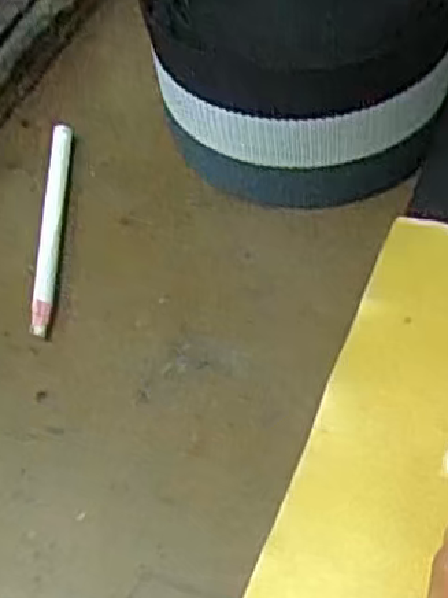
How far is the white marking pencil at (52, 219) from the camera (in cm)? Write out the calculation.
Edge pixels: (64, 123), (38, 338)
Actual span across the view ≈ 9.8 cm
Span in pixels = √((64 - 38)² + (338 - 123)²) = 217 px
Focal length ≈ 870 px
Distance from the camera = focal length · actual span / span in pixels = 870 · 9.8 / 217 = 39.3 cm
